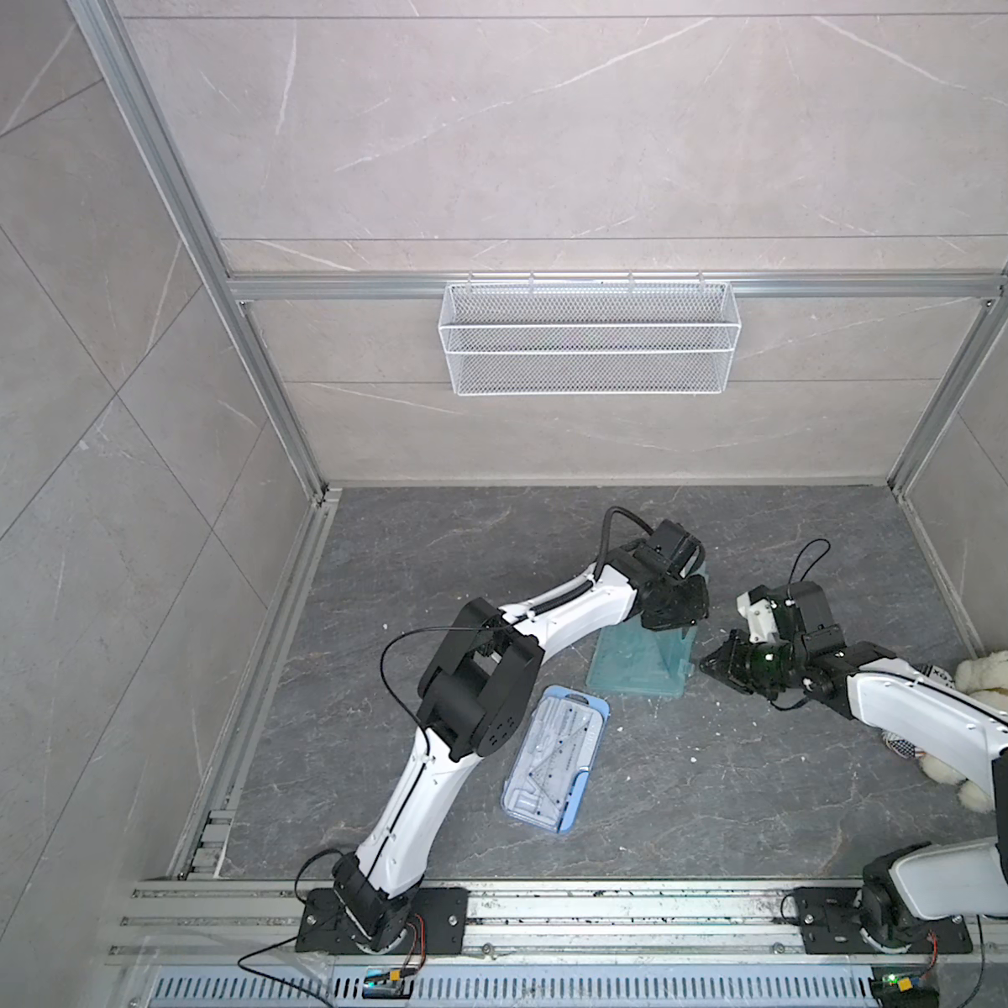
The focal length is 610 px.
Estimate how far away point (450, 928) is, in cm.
74.7
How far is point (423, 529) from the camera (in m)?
1.165
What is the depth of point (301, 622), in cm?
103.8
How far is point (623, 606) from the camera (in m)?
0.709
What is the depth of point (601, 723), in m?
0.894
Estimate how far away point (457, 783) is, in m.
0.624
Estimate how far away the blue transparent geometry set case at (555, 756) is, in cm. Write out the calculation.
Opposite edges: (529, 824), (581, 689)
True size ≈ 20.3 cm
Size in the image = √((581 − 529)² + (824 − 689)²) = 145 px
Depth = focal length × true size ÷ size in the image = 610 × 20.3 ÷ 145 = 85.4 cm
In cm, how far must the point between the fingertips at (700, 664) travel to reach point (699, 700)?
8.1
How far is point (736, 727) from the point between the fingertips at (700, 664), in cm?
11.7
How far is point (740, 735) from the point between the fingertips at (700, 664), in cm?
12.5
